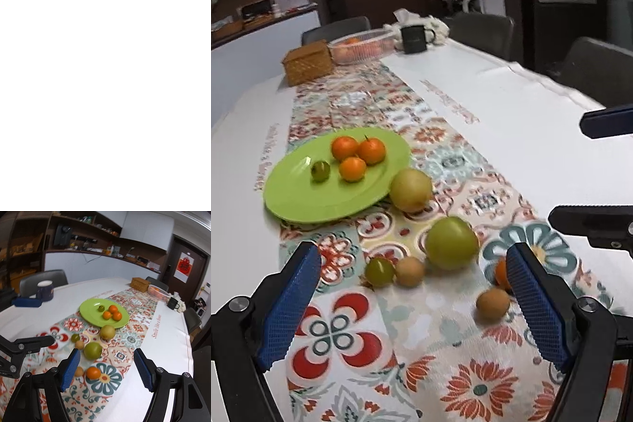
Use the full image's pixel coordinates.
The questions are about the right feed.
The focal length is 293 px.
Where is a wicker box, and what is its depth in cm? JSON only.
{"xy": [308, 65], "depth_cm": 87.8}
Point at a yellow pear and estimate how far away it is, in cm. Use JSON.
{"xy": [411, 190], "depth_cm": 31.2}
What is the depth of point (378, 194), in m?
0.344
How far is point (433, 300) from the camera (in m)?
0.240
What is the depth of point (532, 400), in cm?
15.0
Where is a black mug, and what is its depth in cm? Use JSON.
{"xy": [415, 39], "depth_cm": 91.9}
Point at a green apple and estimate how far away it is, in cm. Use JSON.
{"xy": [451, 243], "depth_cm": 24.1}
